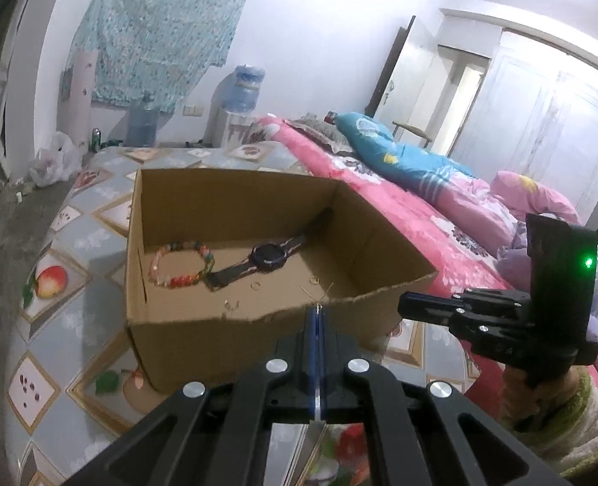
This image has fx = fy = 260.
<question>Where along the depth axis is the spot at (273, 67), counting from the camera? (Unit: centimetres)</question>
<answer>The camera sees the spot at (273, 67) at a depth of 193.5 centimetres.</answer>
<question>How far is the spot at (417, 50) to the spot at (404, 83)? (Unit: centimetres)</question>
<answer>The distance separating the spot at (417, 50) and the spot at (404, 83) is roughly 47.3 centimetres.</answer>
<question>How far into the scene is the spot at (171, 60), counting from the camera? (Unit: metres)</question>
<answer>The camera sees the spot at (171, 60) at a depth of 1.502 metres.</answer>
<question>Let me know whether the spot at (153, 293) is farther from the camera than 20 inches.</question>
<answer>Nope</answer>
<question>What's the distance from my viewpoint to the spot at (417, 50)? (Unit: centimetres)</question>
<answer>The spot at (417, 50) appears at a camera distance of 214.2 centimetres.</answer>
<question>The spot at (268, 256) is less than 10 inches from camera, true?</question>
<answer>Nope</answer>
